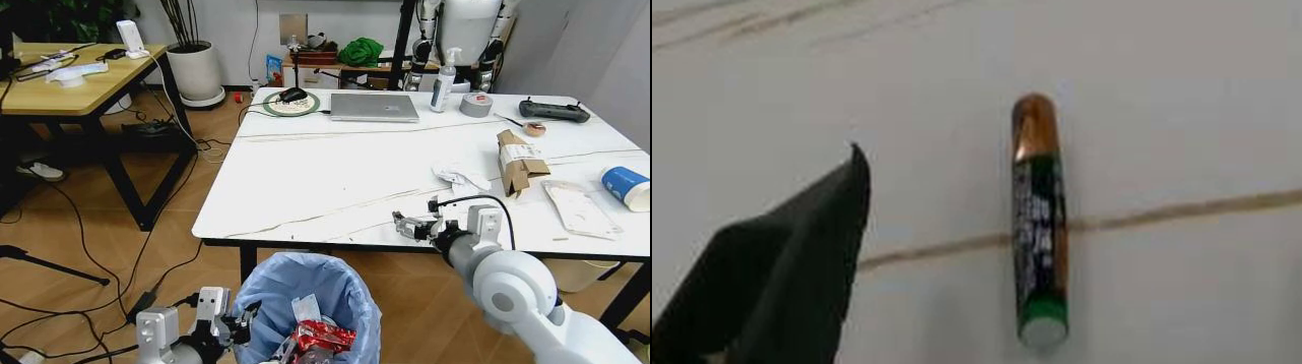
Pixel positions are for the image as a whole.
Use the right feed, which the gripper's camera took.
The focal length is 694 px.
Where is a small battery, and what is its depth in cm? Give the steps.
Position in the image: (1036, 222)
Opposite edges: (1010, 223), (1066, 223)
Size in pixels = 1066 − 1010 = 56 px
Actual size ≈ 1.1 cm
Distance from the camera = focal length × actual size / size in pixels = 694 × 1.1 / 56 = 13.6 cm
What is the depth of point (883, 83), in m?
0.172
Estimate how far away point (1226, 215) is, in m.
0.143
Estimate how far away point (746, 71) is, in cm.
18.0
